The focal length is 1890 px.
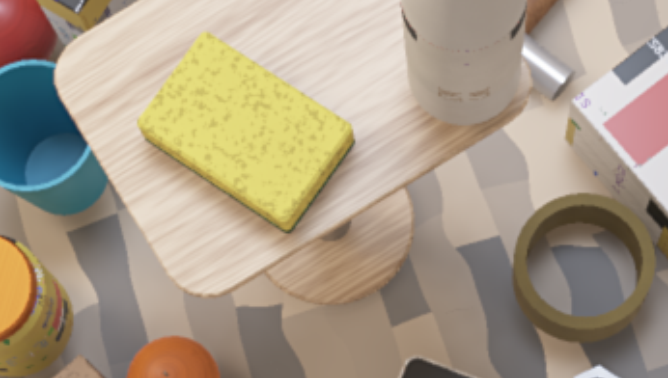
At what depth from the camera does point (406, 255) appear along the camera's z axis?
1.306 metres

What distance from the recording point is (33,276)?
1207 mm

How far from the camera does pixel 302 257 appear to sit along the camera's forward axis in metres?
1.309

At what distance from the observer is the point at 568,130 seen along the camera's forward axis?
4.260 feet

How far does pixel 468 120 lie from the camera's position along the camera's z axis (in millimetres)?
998

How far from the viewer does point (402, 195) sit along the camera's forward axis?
1.316 meters
